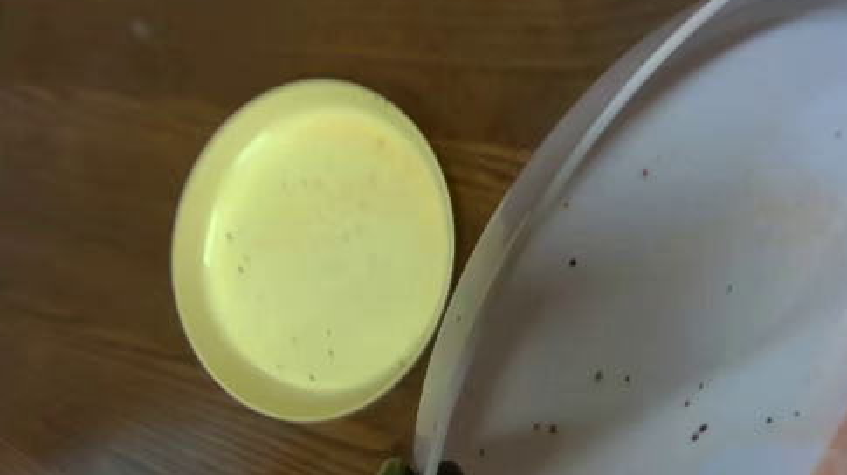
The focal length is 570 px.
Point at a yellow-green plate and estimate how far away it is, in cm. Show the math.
Pixel: (311, 250)
Endpoints: (313, 81), (313, 419)
Size in pixels = 419 − 81 = 338 px
True size ≈ 18.7 cm
Depth = focal length × true size ÷ size in pixels = 570 × 18.7 ÷ 338 = 31.5 cm
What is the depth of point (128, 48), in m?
0.409
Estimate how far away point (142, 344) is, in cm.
38.8
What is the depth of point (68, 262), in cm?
42.5
